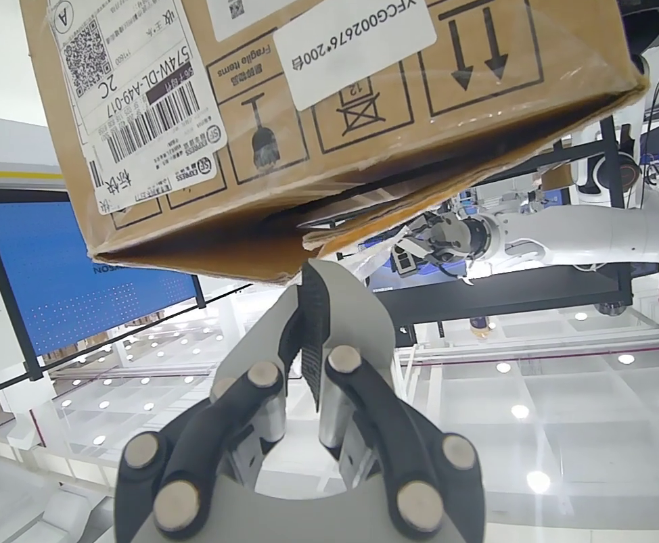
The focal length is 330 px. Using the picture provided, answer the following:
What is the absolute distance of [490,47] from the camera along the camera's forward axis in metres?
0.100

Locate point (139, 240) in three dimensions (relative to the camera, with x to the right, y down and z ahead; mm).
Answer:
(-94, -14, 154)

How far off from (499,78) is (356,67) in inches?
1.84

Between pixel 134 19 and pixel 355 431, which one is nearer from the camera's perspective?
pixel 355 431

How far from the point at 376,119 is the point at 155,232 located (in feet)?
0.363

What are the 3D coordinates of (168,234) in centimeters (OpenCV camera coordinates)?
(-7.9, -1.7, 15.5)

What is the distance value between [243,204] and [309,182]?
0.031 metres

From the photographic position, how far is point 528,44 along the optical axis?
9.7 cm

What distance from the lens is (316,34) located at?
0.112 meters

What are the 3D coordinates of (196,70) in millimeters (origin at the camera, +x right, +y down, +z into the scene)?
(-54, -81, 126)

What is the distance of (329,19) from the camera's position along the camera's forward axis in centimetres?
11.0

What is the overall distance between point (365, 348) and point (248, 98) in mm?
103

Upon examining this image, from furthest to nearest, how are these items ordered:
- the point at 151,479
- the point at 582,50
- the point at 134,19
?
the point at 134,19
the point at 582,50
the point at 151,479

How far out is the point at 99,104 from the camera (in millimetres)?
143

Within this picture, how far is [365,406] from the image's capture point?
0.075 meters

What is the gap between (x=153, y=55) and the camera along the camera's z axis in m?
0.130

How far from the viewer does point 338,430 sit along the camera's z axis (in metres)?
0.087

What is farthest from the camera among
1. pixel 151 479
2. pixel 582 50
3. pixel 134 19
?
pixel 134 19

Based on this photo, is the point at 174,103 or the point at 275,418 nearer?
the point at 275,418

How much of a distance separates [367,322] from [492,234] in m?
0.526

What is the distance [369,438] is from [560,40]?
0.411ft

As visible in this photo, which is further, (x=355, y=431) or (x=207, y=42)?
(x=207, y=42)

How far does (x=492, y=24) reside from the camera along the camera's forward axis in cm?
9.8
